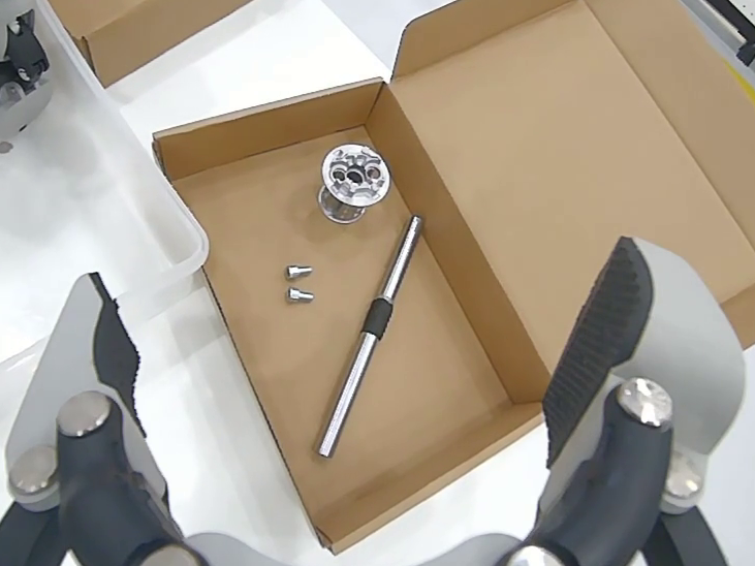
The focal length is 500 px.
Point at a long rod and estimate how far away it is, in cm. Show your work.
Pixel: (378, 315)
Endpoints: (322, 456), (418, 216)
Size in the image = sqrt((418 - 322)^2 + (456 - 216)^2) = 258 px
True size: about 21.3 cm
Distance = focal length * true size / size in the image = 500 * 21.3 / 258 = 41.3 cm
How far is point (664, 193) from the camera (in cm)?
43.1
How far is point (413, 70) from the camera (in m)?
0.450
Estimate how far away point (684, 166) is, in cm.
43.9
